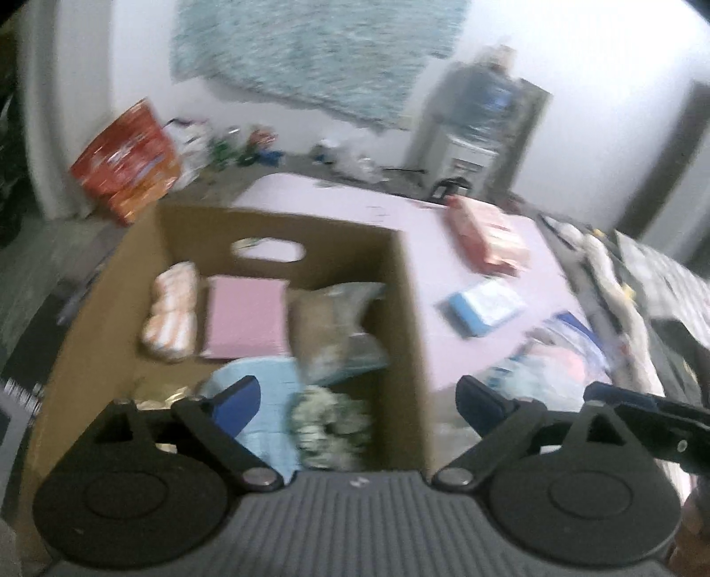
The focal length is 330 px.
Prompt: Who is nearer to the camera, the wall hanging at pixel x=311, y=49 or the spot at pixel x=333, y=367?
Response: The spot at pixel x=333, y=367.

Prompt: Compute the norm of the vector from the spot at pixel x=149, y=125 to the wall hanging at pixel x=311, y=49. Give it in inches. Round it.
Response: 35 inches.

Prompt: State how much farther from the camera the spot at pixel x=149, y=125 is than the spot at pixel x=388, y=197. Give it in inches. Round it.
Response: 15 inches.

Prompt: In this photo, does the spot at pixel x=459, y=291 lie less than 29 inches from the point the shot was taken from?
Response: Yes.

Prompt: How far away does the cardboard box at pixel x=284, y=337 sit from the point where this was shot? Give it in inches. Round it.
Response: 14 inches.

